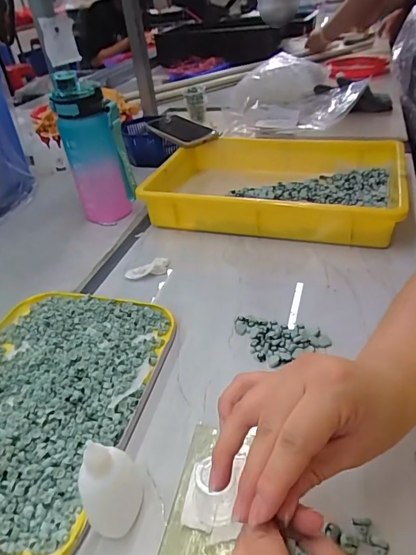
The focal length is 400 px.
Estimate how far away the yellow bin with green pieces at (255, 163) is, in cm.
63.8
